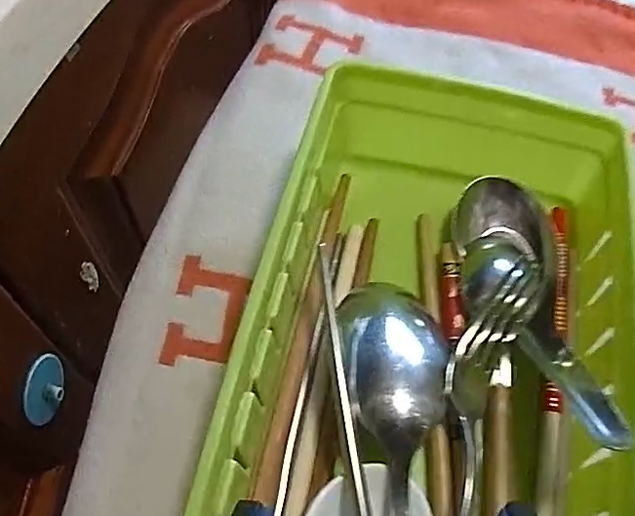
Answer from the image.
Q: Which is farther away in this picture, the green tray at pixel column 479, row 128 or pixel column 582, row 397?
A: The green tray at pixel column 479, row 128
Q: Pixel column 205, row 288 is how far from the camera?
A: About 21 cm
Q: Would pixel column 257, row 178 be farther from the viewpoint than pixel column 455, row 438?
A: Yes
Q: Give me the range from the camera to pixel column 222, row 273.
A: About 22 cm
